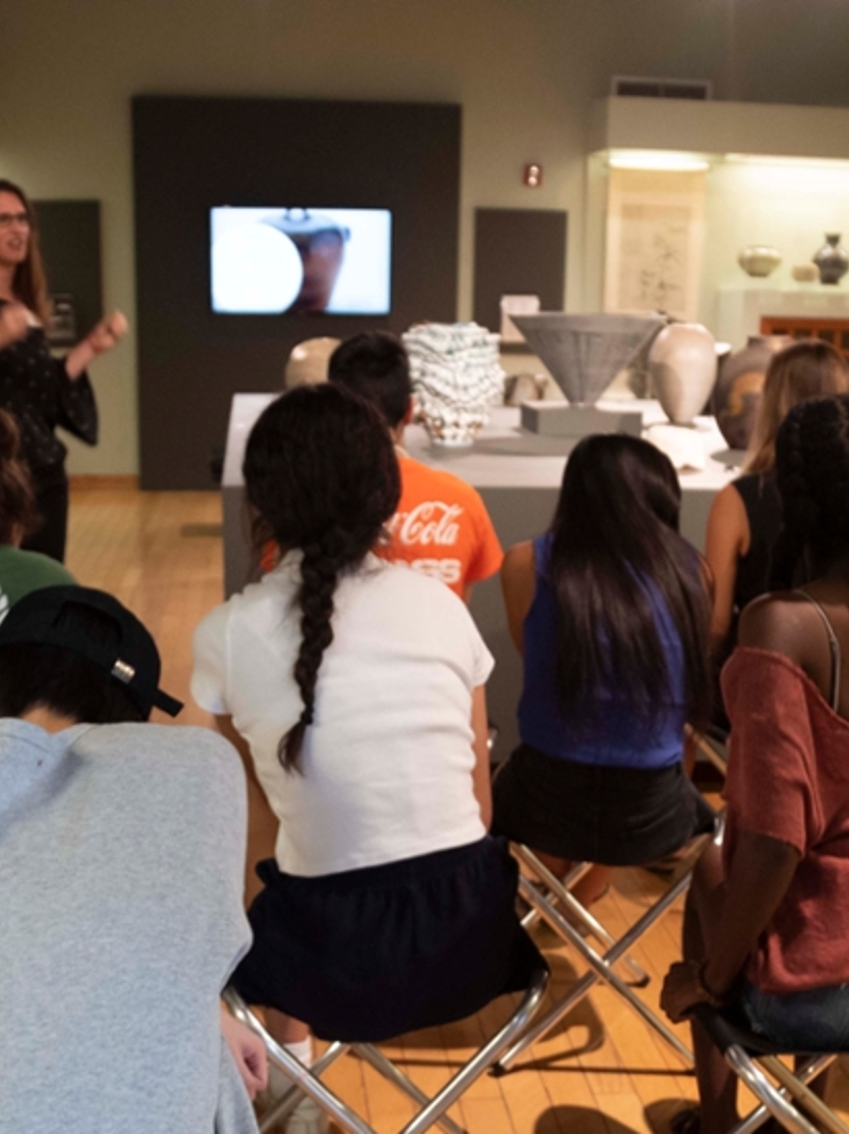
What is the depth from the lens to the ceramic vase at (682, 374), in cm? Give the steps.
Edges: (682, 321), (682, 425)
Real size across the line of sight ≈ 31.1 cm
Apparent size = 425 - 321 = 104 px
Focal length ≈ 1370 px
Depth = focal length * real size / apparent size = 1370 * 31.1 / 104 = 409.7 cm
